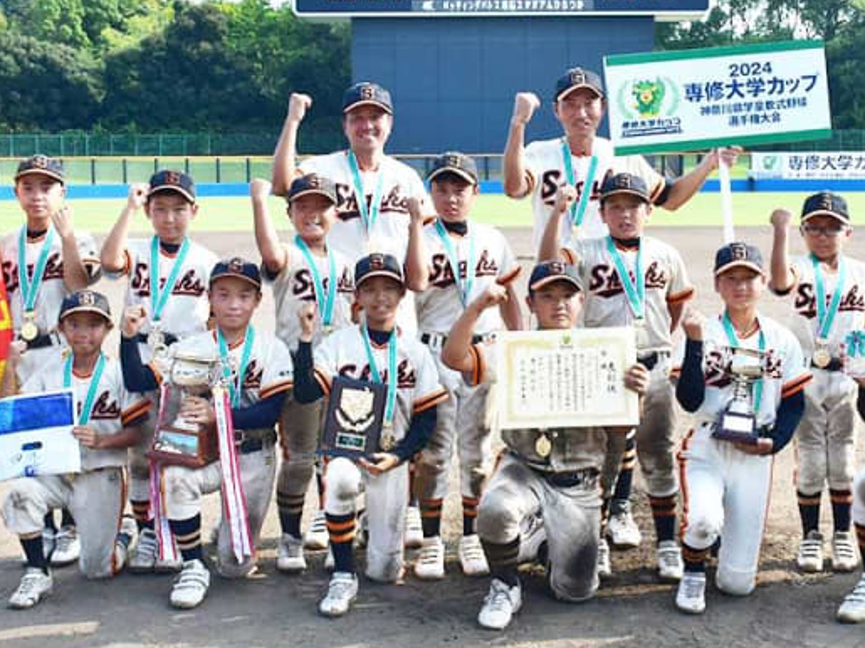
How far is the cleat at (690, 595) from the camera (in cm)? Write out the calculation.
Edge pixels: (690, 572), (690, 614)
Actual size ≈ 22.9 cm
Size in pixels = 614 - 572 = 42 px
Focal length ≈ 1180 px
Depth = focal length × actual size / size in pixels = 1180 × 22.9 / 42 = 643.4 cm
